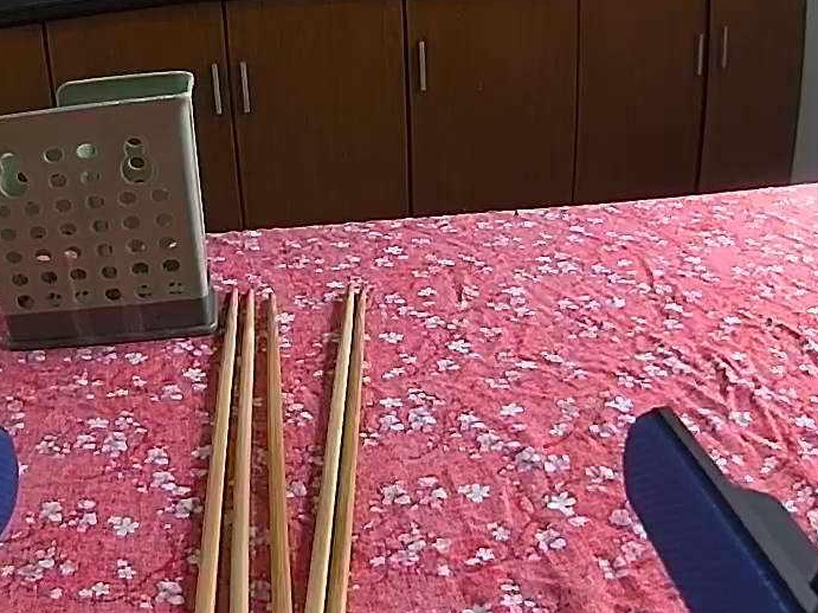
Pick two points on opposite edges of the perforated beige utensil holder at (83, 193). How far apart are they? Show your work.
True size ≈ 15.7 cm
Edge pixels: (70, 82), (97, 342)
Apparent size = √((97 − 70)² + (342 − 82)²) = 261 px
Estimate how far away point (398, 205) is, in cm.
167.9
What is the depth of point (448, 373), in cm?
37.5
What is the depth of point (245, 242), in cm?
54.7
